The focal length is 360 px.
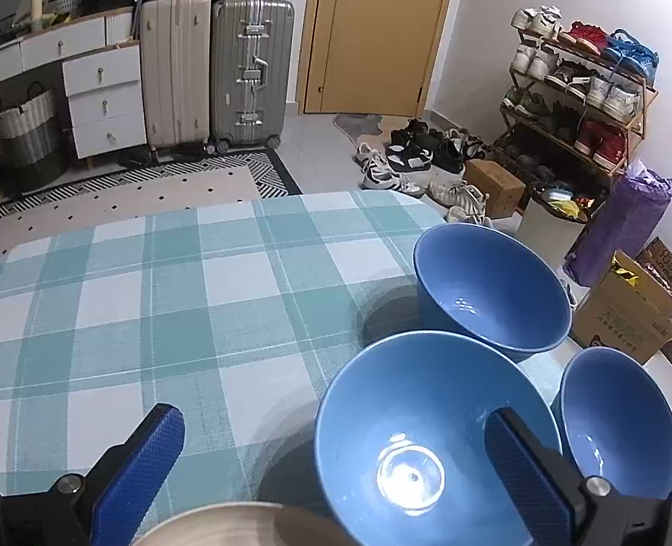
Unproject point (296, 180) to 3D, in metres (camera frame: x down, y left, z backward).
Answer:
(-0.472, 0.203, -1.793)

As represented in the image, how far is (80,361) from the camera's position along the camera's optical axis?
31.8cm

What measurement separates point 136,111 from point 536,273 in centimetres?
194.4

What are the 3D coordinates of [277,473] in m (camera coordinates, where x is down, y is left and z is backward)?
(0.177, 0.053, -0.281)

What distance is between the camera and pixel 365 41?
238.2 cm

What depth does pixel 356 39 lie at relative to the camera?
2.349m

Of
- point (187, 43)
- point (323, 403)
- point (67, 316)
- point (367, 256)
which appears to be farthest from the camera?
point (187, 43)

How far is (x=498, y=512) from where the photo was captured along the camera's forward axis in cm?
22.3

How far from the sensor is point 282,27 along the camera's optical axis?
60.32 inches

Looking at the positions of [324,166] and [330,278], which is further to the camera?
[324,166]

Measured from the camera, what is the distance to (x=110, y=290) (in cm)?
40.0

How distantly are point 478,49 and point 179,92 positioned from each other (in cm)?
224.1

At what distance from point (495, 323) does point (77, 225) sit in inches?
66.18

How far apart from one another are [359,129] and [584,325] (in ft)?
6.603

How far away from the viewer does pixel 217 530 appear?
207mm

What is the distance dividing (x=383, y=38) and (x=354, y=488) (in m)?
2.994

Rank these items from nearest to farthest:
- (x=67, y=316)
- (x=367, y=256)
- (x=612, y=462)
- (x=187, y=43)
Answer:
(x=612, y=462) → (x=67, y=316) → (x=367, y=256) → (x=187, y=43)

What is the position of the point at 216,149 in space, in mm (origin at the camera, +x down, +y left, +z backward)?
(-714, 674, -1888)

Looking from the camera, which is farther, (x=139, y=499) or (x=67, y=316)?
(x=67, y=316)

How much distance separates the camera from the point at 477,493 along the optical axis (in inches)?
10.18

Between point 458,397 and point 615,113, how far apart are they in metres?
1.678

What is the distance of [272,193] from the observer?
167.5 cm

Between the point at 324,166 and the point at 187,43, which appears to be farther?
the point at 324,166
